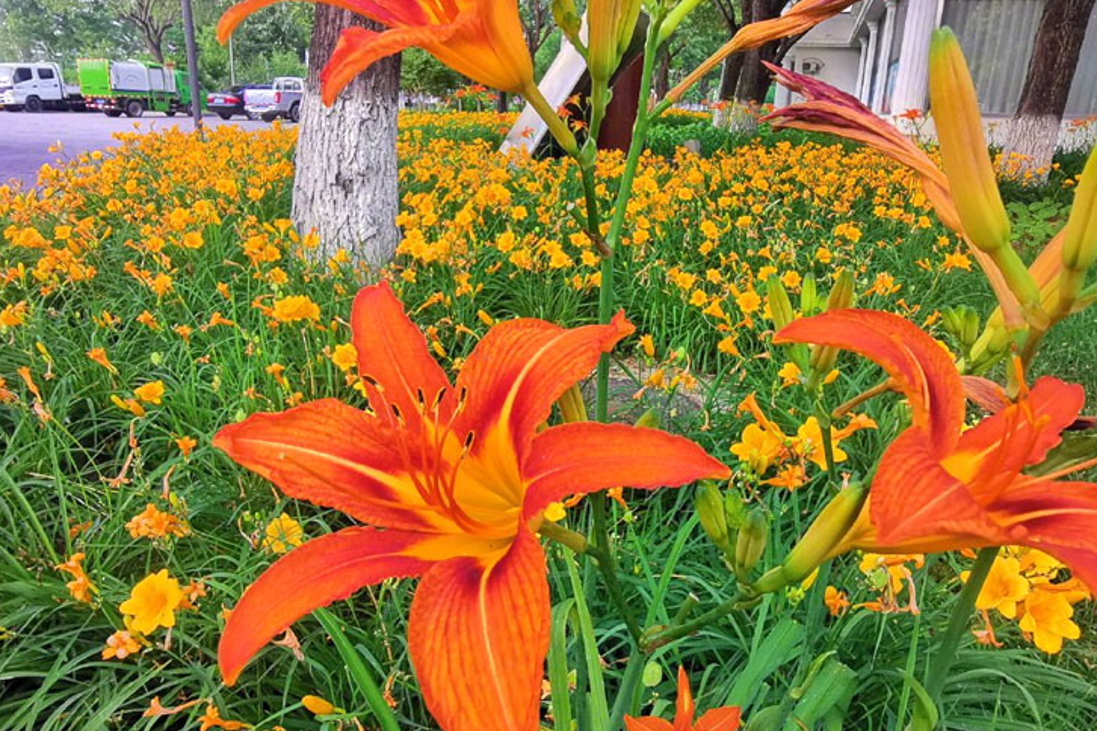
**Question:** Is the orange lily bloom with yellow center at <446, 511> more in the foreground than the flower petal at <487, 657>? (yes/no)
**Answer:** no

**Question:** The daylily bud at <964, 145> from the flower petal at <487, 657>, distance in millimetres? A rough figure will do.
**Answer:** 171 millimeters

**Question:** From where the camera sits, does the point at <354, 425> lie nearer than the daylily bud at <964, 145>? (yes/no)
**Answer:** no

**Question:** Depth estimate for the point at <520, 635>, please. Report lengths in millimetres. A rough figure will do.
**Answer:** 206 millimeters

